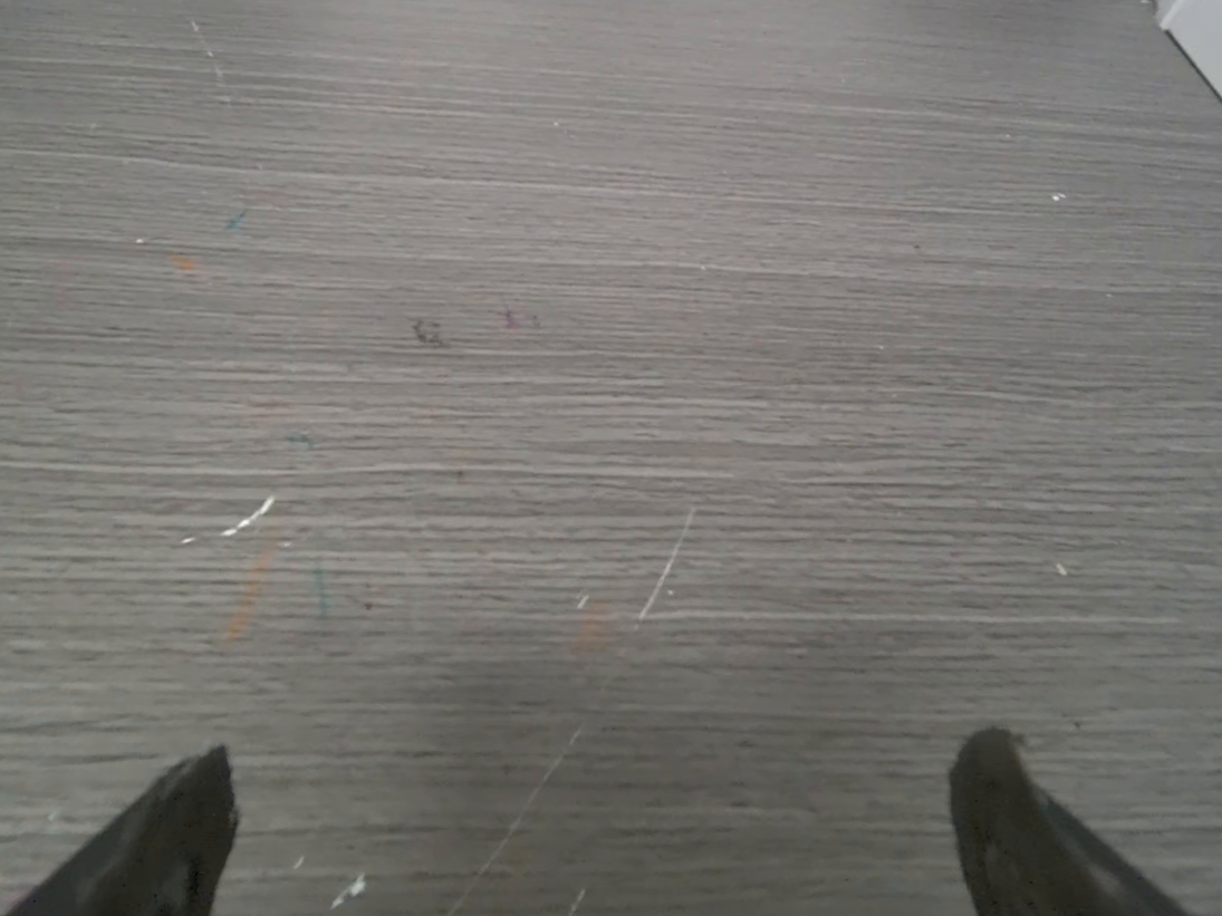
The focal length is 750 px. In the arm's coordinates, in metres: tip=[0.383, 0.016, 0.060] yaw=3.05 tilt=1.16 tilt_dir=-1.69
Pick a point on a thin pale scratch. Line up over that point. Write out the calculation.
Thin pale scratch: at (670, 562)
Where the gripper would land: (576, 862)
Error right in the image ≈ 0.020 m
Error up in the image ≈ 0.055 m
Image right, in the arm's axes = (cos(yaw), sin(yaw)) = (cos(3.05), sin(3.05)) = (-0.996, 0.091)
Image up, in the arm's axes = (-sin(yaw), cos(yaw)) = (-0.091, -0.996)
Move = error right × image right + error up × image up = 0.020 × (-0.996, 0.091) + 0.055 × (-0.091, -0.996) = (-0.025, -0.053) m
Target = tip + move = (0.383, 0.016) + (-0.025, -0.053) = (0.358, -0.037) m
Distance to move = √((-0.025)² + (-0.053)²) = 0.059 m
Lined up before moving (within 0.02 m)? 0.059 ≥ 0.02, so no
